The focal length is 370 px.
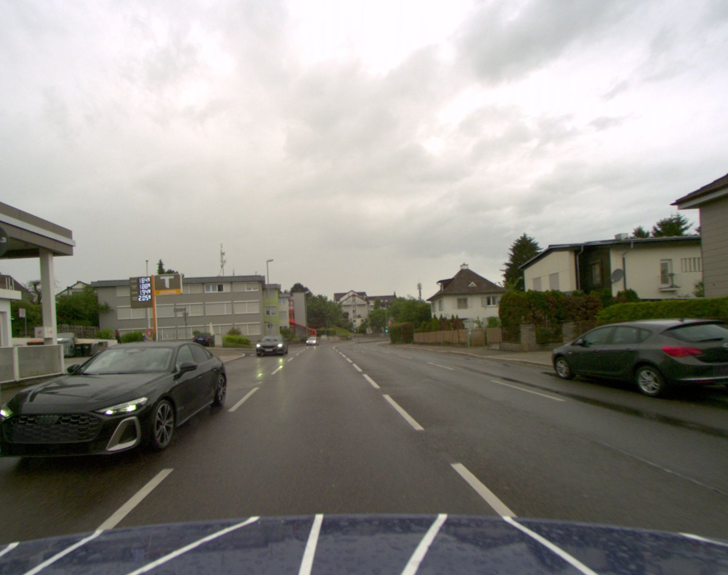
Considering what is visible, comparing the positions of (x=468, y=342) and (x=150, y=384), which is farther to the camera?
(x=468, y=342)

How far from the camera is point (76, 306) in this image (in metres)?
42.1

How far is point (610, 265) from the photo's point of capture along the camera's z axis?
29149 mm

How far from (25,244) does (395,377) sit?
12.1m

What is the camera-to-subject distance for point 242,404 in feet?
25.6

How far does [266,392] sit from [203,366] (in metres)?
3.19

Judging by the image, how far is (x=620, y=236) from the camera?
34.5 metres

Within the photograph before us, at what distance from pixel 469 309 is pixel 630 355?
4199 cm

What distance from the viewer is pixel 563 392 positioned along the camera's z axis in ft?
29.8

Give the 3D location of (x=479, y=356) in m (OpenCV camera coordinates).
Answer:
(5.72, 3.62, 19.22)

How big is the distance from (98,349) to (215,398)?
82.6ft

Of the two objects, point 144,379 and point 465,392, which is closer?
point 144,379

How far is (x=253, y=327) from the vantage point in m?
51.8

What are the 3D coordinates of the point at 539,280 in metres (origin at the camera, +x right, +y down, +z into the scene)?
(15.43, -0.31, 35.44)

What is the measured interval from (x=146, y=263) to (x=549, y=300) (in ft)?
81.0

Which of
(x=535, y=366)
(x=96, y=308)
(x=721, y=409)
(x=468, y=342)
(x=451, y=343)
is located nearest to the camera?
(x=721, y=409)

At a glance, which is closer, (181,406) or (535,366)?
(181,406)

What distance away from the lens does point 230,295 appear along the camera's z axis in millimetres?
51422

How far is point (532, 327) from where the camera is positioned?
18.8 m

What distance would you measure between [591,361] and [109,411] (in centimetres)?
1003

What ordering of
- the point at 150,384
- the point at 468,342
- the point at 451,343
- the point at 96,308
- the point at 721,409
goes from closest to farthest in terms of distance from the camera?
the point at 150,384, the point at 721,409, the point at 468,342, the point at 451,343, the point at 96,308

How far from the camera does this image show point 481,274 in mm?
52517

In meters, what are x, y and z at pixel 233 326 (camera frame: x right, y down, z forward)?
(-19.35, 5.77, 51.07)
